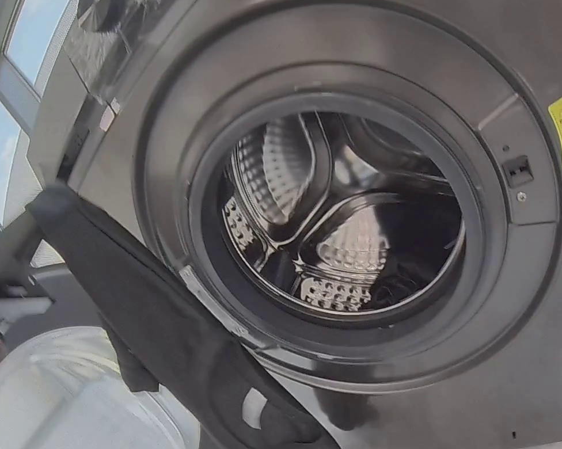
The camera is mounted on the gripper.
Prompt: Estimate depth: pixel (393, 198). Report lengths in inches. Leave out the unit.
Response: 21.6

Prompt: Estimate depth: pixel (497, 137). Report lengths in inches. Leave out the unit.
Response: 8.1

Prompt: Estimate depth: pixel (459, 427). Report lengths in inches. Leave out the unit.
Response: 13.6

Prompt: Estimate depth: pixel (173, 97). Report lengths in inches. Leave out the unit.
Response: 11.1

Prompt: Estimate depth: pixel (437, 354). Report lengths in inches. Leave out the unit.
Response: 12.6

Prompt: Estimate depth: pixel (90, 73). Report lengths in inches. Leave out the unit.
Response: 10.7

